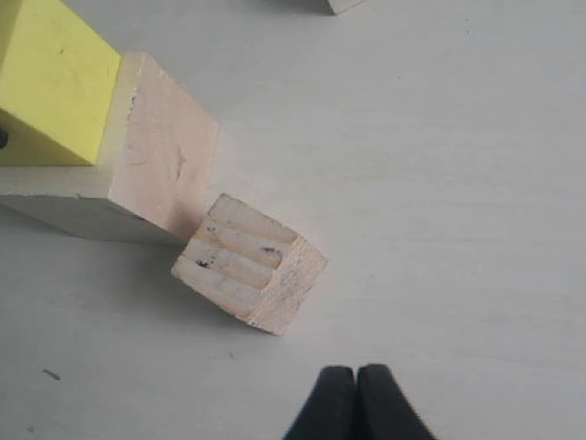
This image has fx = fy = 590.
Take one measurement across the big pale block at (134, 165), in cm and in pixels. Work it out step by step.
Real span ≈ 10.9 cm
Edges: (59, 227), (203, 109)
Apparent span = √((203 - 59)² + (227 - 109)²) = 186 px
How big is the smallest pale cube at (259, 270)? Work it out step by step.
Real span ≈ 6.6 cm
Edges: (198, 231), (303, 298)
Apparent span = √((303 - 198)² + (298 - 231)²) = 125 px
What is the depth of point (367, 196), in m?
0.333
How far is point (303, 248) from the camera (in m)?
0.294
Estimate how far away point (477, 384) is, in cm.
28.8
